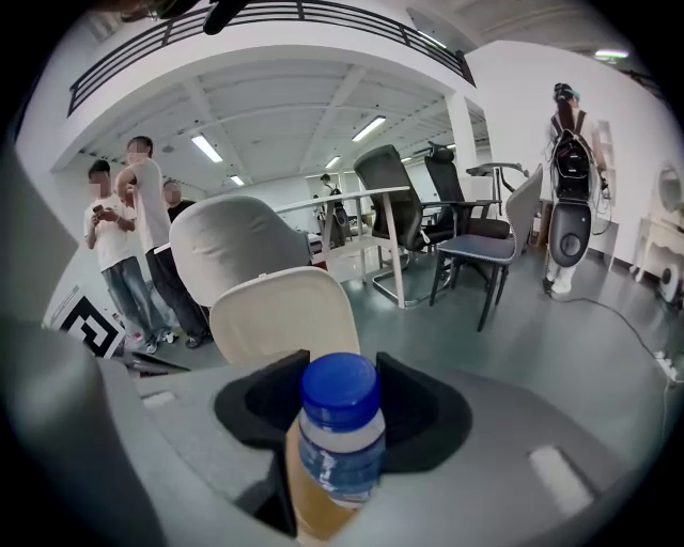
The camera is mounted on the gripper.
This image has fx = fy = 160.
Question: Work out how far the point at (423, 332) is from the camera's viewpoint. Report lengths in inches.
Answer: 31.6

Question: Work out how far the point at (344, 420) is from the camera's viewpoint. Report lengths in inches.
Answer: 2.5

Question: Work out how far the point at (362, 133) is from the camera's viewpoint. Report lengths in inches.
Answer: 109.6

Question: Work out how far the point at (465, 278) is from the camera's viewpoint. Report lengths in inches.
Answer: 46.6

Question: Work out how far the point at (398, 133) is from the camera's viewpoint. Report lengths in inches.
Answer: 132.3

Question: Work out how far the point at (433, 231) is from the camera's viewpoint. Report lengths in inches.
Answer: 40.7

